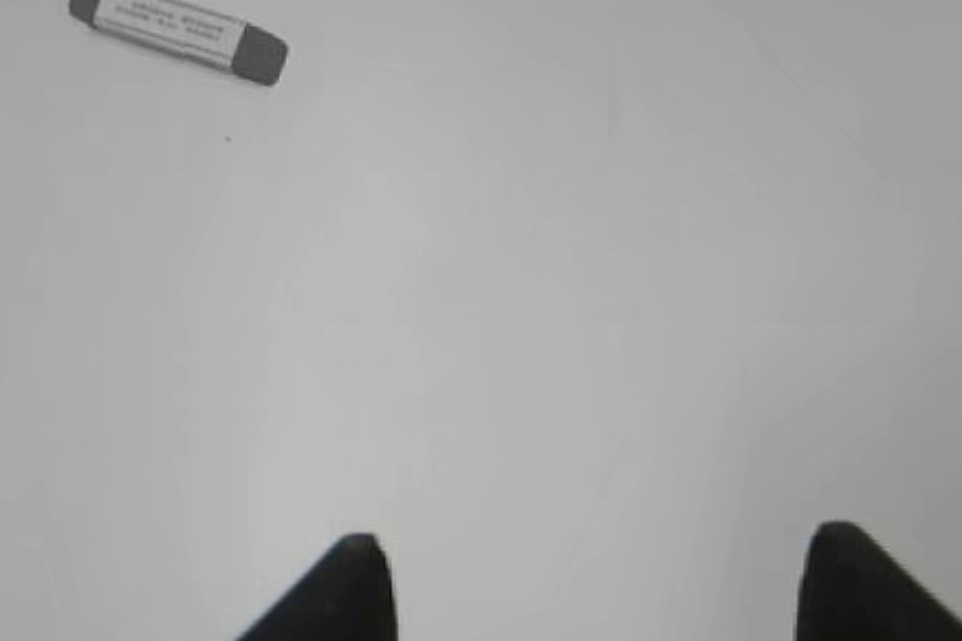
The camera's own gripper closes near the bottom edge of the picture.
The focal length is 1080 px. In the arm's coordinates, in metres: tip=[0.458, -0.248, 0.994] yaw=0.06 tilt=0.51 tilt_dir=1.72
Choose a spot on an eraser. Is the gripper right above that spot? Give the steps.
Eraser: at (139, 16)
Spot straight below the gripper: (622, 529)
Offset right in the picture ≈ -0.147 m
Offset up in the picture ≈ 0.159 m
Picture right, in the arm's axes = (cos(yaw), sin(yaw)) = (cos(0.06), sin(0.06)) = (0.998, 0.060)
Picture up, in the arm's axes = (-sin(yaw), cos(yaw)) = (-0.060, 0.998)
Move = offset right · picture right + offset up · picture up = -0.147 · (0.998, 0.060) + 0.159 · (-0.060, 0.998) = (-0.156, 0.150) m
New position = tip + move = (0.458, -0.248) + (-0.156, 0.150) = (0.302, -0.098) m
Distance to move = √((-0.156)² + 0.150²) = 0.216 m
Lined up (within 0.02 m)? 0.216 ≥ 0.02, so no
